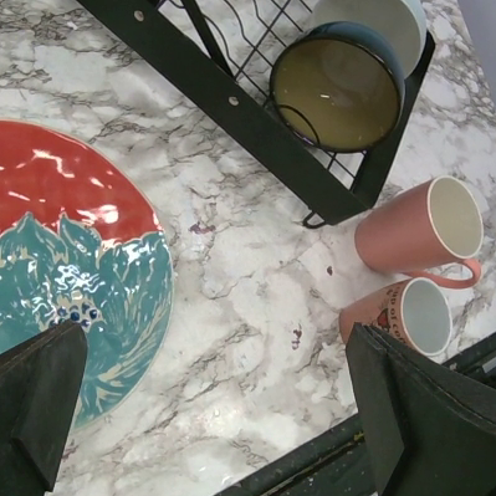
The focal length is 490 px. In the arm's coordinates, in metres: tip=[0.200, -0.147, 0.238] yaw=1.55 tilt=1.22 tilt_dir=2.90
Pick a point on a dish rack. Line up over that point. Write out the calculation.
Dish rack: at (240, 31)
Spot straight below the gripper: (57, 382)
Offset right in the image ≈ 0.138 m
Offset up in the image ≈ 0.348 m
Image right, in the arm's axes = (cos(yaw), sin(yaw)) = (cos(1.55), sin(1.55)) = (0.021, 1.000)
Image up, in the arm's axes = (-sin(yaw), cos(yaw)) = (-1.000, 0.021)
Move = offset right × image right + offset up × image up = 0.138 × (0.021, 1.000) + 0.348 × (-1.000, 0.021) = (-0.345, 0.145) m
Target = tip + move = (0.200, -0.147) + (-0.345, 0.145) = (-0.145, -0.002) m
Length of the move = √((-0.345)² + 0.145²) = 0.374 m
Lined up before the move (within 0.02 m)? 0.374 ≥ 0.02, so no
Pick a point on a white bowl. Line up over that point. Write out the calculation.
White bowl: at (376, 0)
Spot straight below the gripper: (57, 382)
Offset right in the image ≈ 0.226 m
Offset up in the image ≈ 0.349 m
Image right, in the arm's axes = (cos(yaw), sin(yaw)) = (cos(1.55), sin(1.55)) = (0.021, 1.000)
Image up, in the arm's axes = (-sin(yaw), cos(yaw)) = (-1.000, 0.021)
Move = offset right × image right + offset up × image up = 0.226 × (0.021, 1.000) + 0.349 × (-1.000, 0.021) = (-0.344, 0.233) m
Target = tip + move = (0.200, -0.147) + (-0.344, 0.233) = (-0.144, 0.086) m
Length of the move = √((-0.344)² + 0.233²) = 0.415 m
Lined up before the move (within 0.02 m)? 0.415 ≥ 0.02, so no
